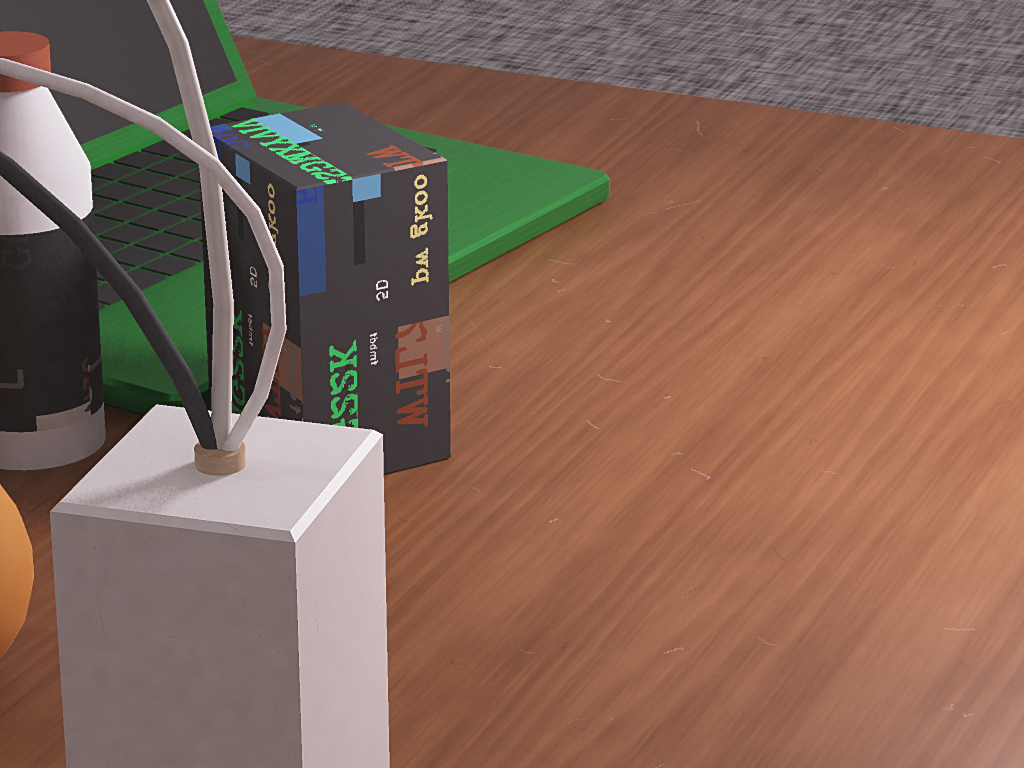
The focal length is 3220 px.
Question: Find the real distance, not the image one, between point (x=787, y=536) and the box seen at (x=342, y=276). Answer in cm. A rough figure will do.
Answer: approx. 18cm

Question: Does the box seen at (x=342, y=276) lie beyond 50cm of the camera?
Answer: yes

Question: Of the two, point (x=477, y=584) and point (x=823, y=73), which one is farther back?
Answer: point (x=823, y=73)

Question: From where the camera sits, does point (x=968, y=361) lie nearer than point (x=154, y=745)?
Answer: no

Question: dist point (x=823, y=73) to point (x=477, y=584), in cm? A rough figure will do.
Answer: approx. 260cm

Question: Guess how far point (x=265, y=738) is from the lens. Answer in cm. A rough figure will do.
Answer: approx. 82cm

